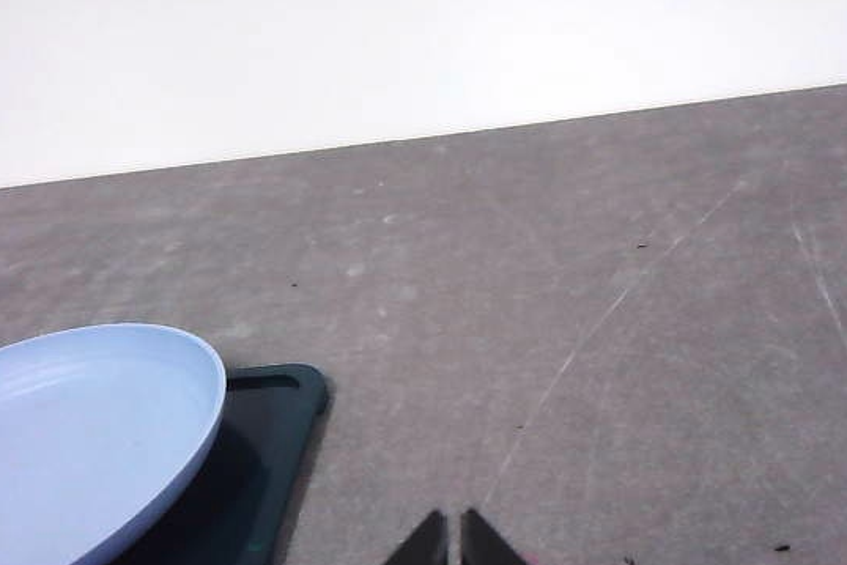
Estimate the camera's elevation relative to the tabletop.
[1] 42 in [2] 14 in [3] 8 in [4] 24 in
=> 3
